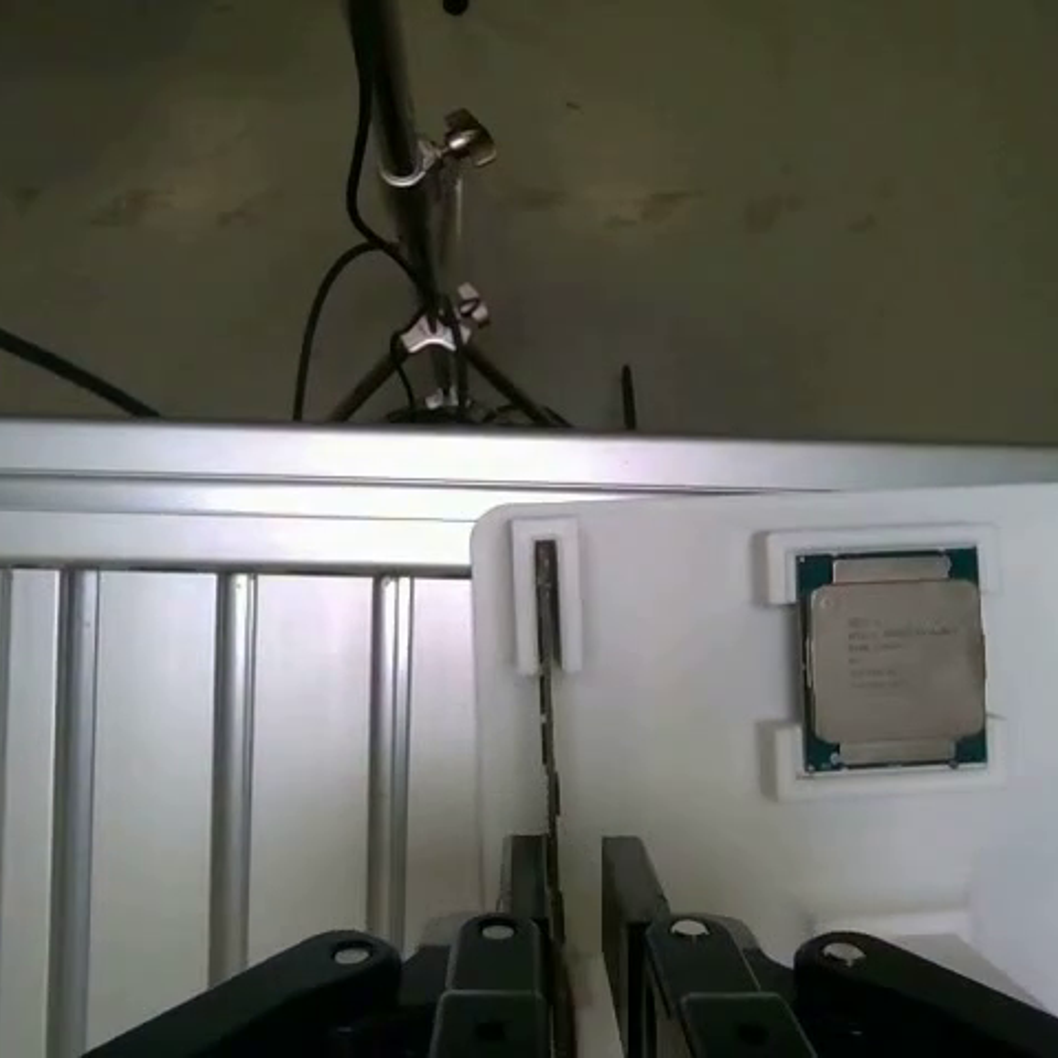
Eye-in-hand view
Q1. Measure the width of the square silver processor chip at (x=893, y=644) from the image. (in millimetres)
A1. 43mm

